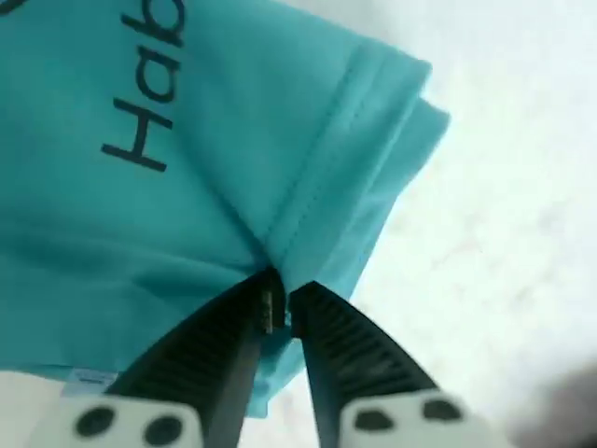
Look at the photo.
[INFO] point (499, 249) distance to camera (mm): 156
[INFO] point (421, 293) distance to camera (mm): 165
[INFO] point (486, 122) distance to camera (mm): 137
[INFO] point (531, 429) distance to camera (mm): 194
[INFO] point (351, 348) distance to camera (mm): 97
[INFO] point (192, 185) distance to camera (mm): 134
